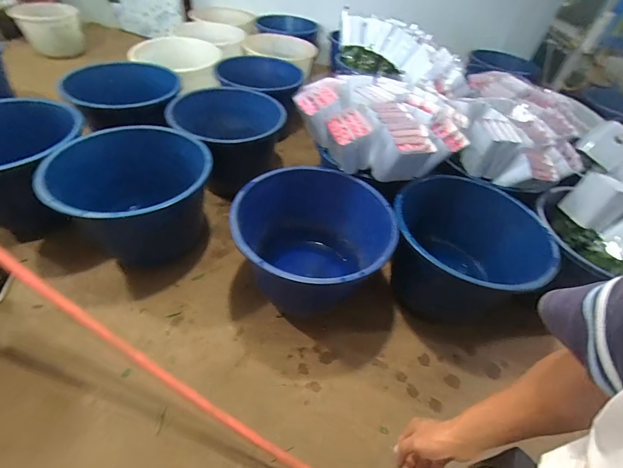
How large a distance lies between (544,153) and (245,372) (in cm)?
156.1

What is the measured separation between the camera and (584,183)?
1347mm

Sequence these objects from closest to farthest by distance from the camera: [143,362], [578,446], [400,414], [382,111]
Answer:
1. [578,446]
2. [143,362]
3. [400,414]
4. [382,111]

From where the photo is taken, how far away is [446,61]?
173.4 centimetres

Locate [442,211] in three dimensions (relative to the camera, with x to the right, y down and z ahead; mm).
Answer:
(620, -106, 1478)

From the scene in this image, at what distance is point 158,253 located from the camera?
1.54 metres

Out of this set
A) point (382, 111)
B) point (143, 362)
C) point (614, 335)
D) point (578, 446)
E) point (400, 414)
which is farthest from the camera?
point (382, 111)

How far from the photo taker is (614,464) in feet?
0.78

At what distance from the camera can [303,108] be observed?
1.40m

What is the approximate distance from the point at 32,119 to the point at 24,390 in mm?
1201

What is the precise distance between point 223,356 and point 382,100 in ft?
4.33

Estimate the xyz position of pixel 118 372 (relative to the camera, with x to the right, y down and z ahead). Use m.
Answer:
(-0.780, 0.557, 1.256)

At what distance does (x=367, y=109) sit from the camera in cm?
135.4

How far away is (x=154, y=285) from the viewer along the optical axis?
1.52 meters

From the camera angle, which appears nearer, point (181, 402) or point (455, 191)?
point (181, 402)

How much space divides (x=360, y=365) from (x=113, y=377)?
99.5cm

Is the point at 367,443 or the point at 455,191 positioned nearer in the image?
the point at 367,443

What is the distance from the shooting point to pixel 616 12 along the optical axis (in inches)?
64.61

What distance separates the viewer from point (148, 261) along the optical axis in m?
1.51

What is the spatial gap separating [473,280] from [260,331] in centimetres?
87.6

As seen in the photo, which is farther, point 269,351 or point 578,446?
point 269,351

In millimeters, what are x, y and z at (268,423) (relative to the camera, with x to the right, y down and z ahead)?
(-154, 682, 1126)

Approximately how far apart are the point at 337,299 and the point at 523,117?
4.144 feet
